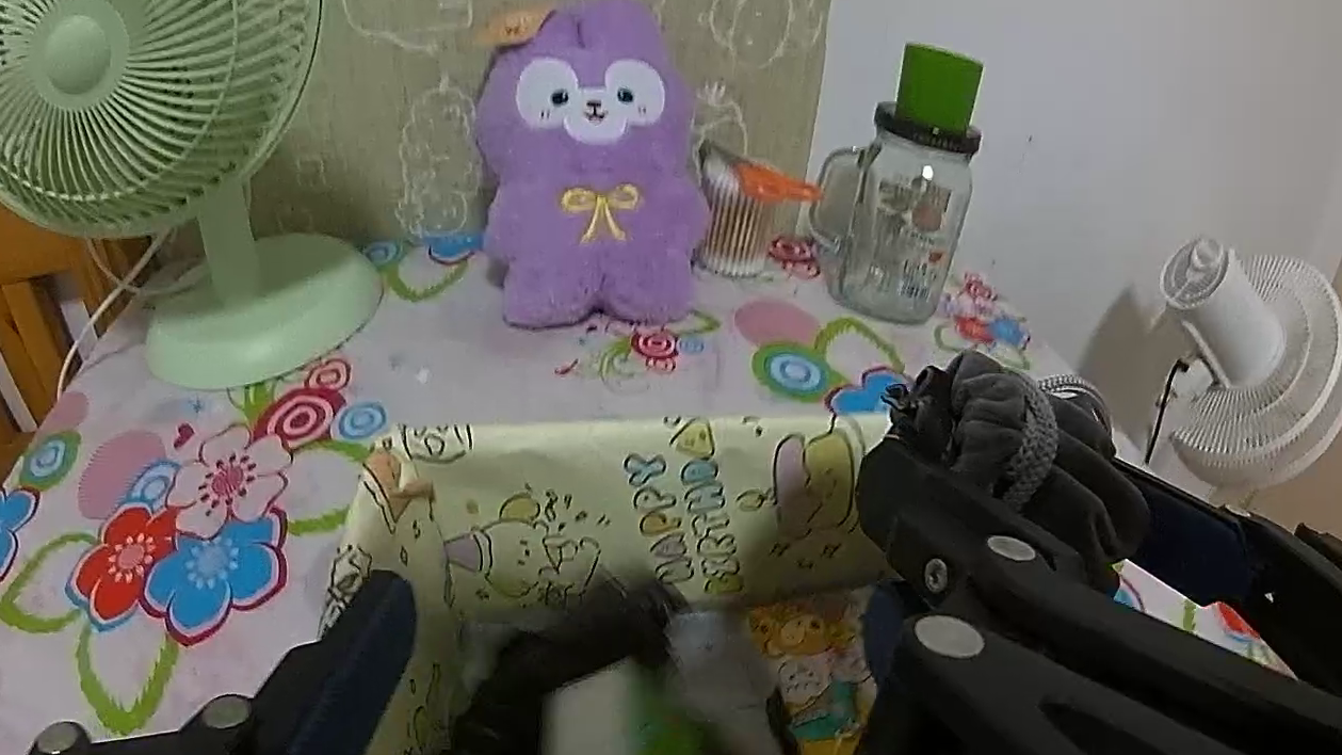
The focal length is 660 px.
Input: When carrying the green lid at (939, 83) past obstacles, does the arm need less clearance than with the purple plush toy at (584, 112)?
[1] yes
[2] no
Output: [1] yes
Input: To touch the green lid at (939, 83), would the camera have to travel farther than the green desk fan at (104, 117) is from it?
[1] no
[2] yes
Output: [2] yes
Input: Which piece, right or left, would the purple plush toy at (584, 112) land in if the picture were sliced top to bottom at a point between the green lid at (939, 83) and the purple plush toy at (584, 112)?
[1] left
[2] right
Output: [1] left
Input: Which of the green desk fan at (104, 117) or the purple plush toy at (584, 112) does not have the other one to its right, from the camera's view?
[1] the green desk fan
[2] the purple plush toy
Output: [2] the purple plush toy
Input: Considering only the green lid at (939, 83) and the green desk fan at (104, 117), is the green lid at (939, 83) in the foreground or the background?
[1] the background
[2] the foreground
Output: [1] the background
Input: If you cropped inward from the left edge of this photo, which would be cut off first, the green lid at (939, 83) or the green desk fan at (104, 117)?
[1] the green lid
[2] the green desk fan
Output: [2] the green desk fan
